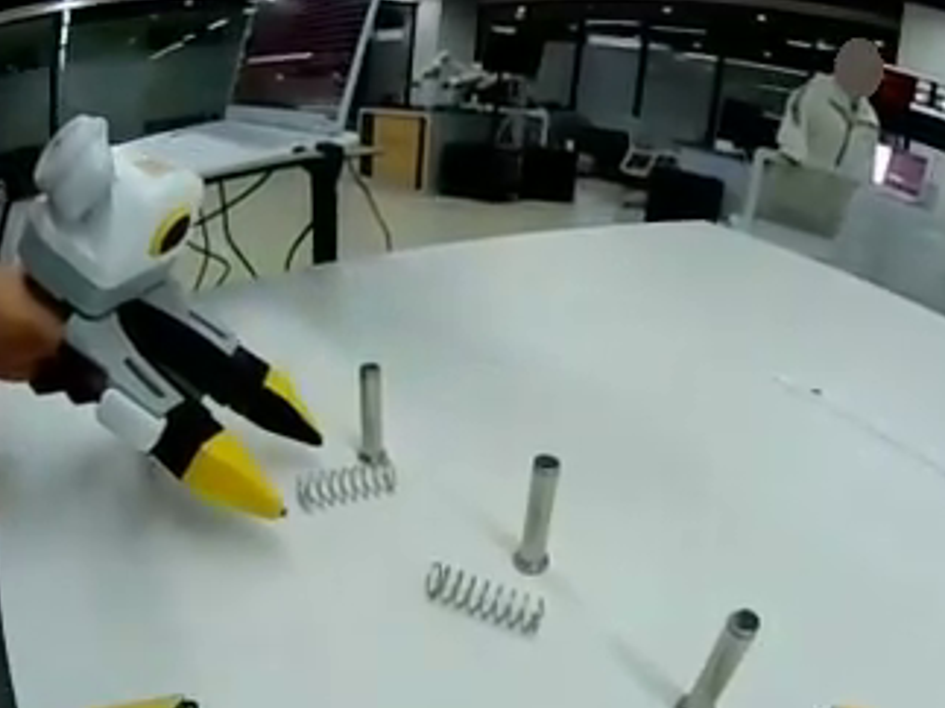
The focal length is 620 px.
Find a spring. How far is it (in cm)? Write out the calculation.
Pixel: (460, 589)
Opposite edges: (428, 579), (542, 619)
Apparent size = sqrt((542 - 428)^2 + (619 - 579)^2) = 121 px
Real size: about 5.4 cm
Distance = focal length * real size / apparent size = 620 * 5.4 / 121 = 27.7 cm
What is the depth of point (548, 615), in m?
0.27
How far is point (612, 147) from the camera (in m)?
5.27
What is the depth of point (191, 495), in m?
0.31
